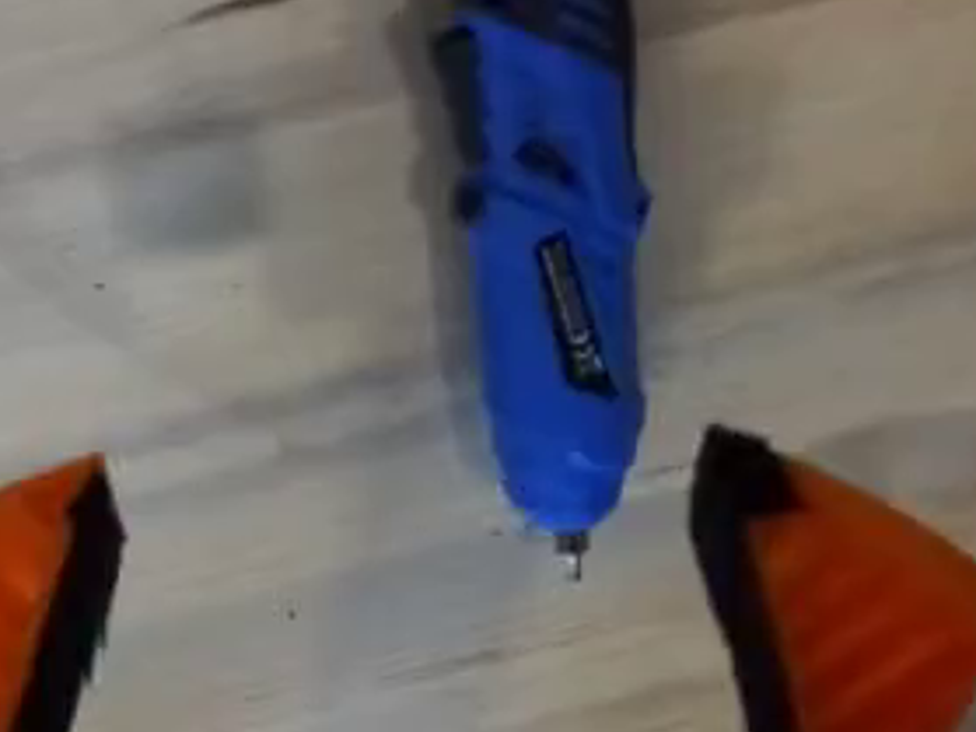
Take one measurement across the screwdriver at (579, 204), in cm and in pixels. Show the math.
True span ≈ 5.2 cm
Edge pixels: (459, 216), (647, 198)
Span in pixels = sqrt((647 - 459)^2 + (216 - 198)^2) = 189 px
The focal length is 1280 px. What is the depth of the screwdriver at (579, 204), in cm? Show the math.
Distance from the camera = focal length * true span / span in pixels = 1280 * 5.2 / 189 = 35.2 cm
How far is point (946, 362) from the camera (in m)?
0.424
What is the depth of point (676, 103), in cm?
38.2
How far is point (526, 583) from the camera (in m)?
0.426
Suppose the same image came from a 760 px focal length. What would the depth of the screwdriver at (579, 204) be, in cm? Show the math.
Distance from the camera = focal length * true span / span in pixels = 760 * 5.2 / 189 = 20.9 cm
